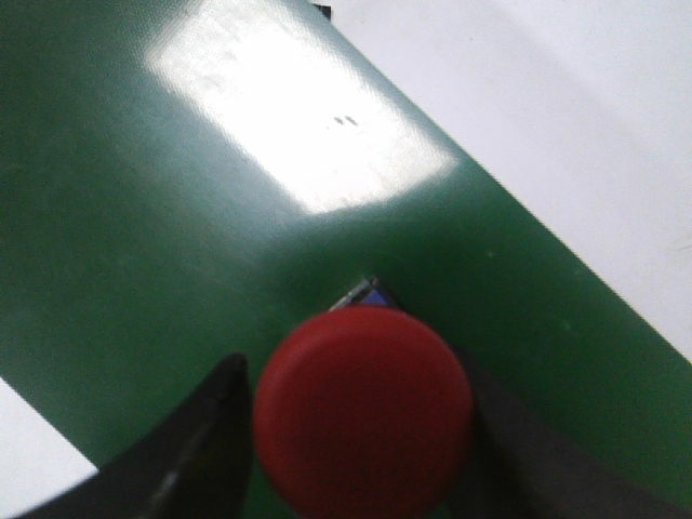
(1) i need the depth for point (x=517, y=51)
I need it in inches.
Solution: around 9 in
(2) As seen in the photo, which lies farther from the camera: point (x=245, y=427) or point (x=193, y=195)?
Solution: point (x=193, y=195)
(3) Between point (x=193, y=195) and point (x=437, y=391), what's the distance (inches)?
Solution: around 4 in
